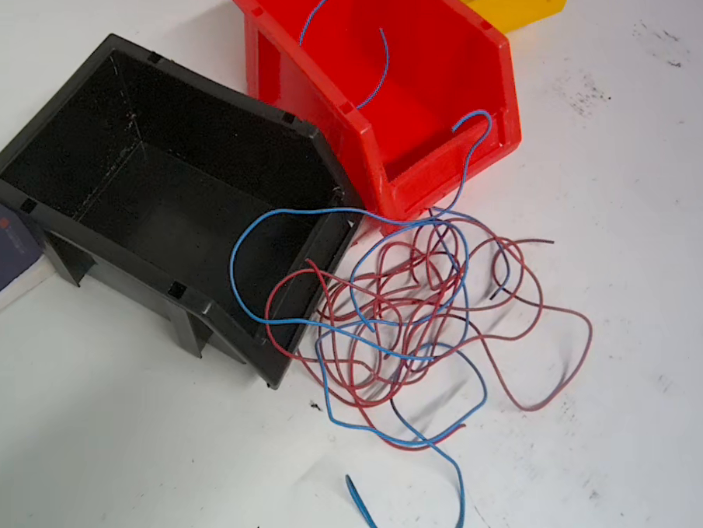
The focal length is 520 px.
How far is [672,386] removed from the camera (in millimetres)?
341

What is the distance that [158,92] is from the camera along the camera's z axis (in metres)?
0.309

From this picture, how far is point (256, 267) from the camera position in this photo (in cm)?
32.7

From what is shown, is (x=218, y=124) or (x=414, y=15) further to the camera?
(x=414, y=15)

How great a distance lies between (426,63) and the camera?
387 millimetres

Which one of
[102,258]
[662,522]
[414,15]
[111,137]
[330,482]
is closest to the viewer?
[102,258]

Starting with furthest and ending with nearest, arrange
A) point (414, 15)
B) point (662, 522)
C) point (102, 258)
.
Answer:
1. point (414, 15)
2. point (662, 522)
3. point (102, 258)

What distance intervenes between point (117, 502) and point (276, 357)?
4.34 inches

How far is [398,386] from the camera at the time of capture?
0.299 meters

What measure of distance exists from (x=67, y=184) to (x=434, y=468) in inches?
10.44

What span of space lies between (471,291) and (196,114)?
201mm

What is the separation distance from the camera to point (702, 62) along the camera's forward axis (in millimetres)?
478

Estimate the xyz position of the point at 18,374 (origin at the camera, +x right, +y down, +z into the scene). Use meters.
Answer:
(-0.192, 0.059, 0.276)

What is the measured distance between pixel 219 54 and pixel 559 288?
0.296m

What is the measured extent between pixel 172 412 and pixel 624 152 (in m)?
0.365

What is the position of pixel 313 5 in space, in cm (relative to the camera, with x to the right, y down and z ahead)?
(-3.0, -17.5, 38.2)

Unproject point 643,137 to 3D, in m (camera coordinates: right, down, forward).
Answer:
(0.215, -0.089, 0.431)

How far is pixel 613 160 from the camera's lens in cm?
41.5

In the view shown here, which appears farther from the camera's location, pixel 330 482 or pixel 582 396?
pixel 582 396

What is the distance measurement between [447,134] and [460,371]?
0.551ft

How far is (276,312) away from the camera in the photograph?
0.889 feet

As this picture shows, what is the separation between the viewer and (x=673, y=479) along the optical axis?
315 millimetres

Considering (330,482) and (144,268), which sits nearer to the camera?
(144,268)
